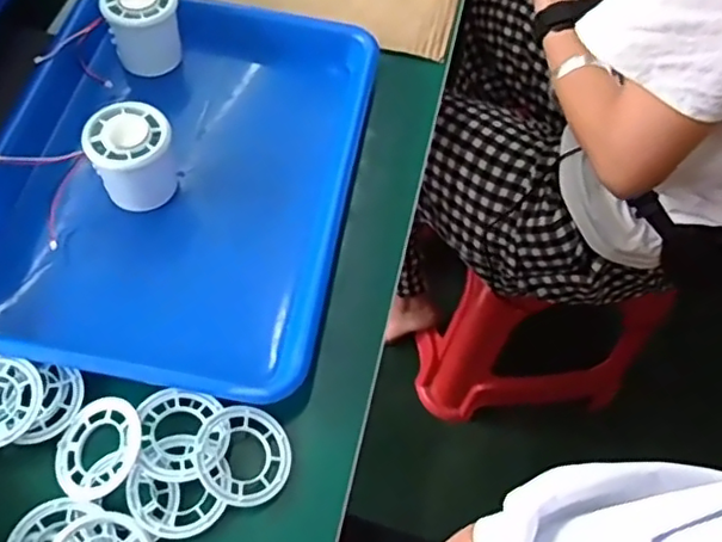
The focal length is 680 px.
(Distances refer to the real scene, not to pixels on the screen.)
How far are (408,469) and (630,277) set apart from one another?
1.824 ft

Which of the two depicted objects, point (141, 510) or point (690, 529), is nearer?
point (690, 529)

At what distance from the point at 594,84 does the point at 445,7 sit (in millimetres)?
151

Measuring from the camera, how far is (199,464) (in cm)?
38.6

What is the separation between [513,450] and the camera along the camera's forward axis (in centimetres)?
123.9

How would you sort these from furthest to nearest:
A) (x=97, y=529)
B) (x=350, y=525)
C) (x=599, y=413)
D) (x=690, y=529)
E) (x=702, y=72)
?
(x=599, y=413) → (x=350, y=525) → (x=702, y=72) → (x=97, y=529) → (x=690, y=529)

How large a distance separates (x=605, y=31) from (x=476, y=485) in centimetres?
90.2

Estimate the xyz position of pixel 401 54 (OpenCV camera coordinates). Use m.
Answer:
(0.035, -0.187, 0.589)

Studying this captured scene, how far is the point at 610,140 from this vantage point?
1.857ft

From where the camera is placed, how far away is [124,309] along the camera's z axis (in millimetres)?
458

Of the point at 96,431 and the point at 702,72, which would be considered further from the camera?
the point at 702,72

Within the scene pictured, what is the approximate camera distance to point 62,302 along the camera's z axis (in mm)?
453

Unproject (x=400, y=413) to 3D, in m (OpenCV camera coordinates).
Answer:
(0.070, 0.253, 1.212)

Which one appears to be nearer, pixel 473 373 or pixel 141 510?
pixel 141 510

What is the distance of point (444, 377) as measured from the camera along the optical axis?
1193 millimetres

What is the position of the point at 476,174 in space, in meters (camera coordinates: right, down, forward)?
(0.141, -0.117, 0.833)

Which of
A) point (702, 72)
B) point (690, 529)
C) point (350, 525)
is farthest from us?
point (350, 525)

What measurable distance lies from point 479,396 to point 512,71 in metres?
0.536

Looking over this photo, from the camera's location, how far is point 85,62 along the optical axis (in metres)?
0.533

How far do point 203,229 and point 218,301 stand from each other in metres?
0.065

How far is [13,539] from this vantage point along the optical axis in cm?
36.6

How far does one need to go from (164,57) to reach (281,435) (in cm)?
32.9

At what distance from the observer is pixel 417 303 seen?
1.138m
